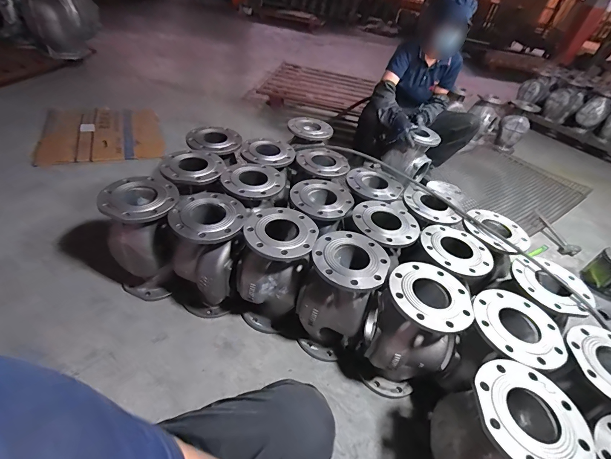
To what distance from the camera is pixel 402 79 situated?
174.2 cm

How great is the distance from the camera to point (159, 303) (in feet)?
3.567

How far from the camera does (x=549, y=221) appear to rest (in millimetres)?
1940

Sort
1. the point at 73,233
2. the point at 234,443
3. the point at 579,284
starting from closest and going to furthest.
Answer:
the point at 234,443 < the point at 579,284 < the point at 73,233

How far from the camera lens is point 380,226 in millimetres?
1000

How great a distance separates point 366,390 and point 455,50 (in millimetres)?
1672

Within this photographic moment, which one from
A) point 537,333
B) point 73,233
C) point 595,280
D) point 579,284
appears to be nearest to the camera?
point 537,333

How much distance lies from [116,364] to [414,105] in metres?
1.868

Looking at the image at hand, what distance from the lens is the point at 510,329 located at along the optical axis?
82.2 cm

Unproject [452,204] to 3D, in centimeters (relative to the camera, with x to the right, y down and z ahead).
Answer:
(54.1, -9.0, 117.6)

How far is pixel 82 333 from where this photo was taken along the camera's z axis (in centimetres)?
92.8

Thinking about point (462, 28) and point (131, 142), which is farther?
point (131, 142)

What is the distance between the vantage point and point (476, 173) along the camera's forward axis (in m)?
2.366

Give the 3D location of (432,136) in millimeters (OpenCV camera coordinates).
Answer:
(660, -485, 1662)

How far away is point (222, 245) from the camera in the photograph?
94.3cm

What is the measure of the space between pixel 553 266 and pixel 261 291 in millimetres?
899

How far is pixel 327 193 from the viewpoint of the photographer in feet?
3.615

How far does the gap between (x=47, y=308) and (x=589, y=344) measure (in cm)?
147.1

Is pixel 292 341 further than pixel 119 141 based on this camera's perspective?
No

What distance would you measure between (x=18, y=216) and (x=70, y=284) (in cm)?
52.3

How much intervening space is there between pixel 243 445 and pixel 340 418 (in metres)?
0.592

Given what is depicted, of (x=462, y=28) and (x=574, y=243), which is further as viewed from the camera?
(x=574, y=243)

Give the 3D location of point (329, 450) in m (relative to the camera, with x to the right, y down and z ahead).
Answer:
(0.033, 0.305, 0.442)
